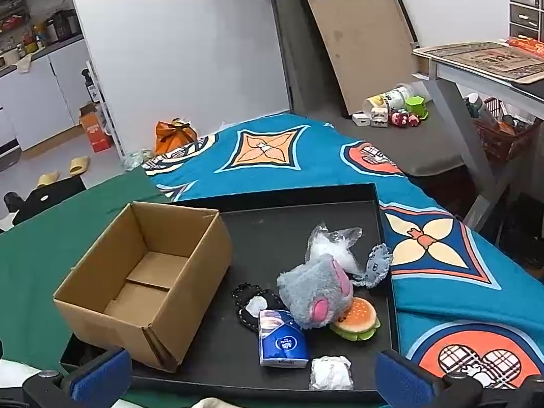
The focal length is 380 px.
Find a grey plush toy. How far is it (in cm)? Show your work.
Pixel: (316, 292)
Opposite edges: (287, 307), (347, 277)
Span in pixels = √((347 − 287)² + (307 − 277)²) = 67 px
True span ≈ 7.6 cm
Distance from the camera = focal length × true span ÷ span in pixels = 380 × 7.6 ÷ 67 = 43.1 cm
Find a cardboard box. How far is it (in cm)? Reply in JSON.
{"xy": [140, 292], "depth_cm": 54.6}
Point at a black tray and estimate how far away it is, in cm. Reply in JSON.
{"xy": [271, 225], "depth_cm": 61.8}
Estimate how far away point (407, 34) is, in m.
0.99
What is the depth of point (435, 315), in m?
0.44
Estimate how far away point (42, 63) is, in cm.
227.3
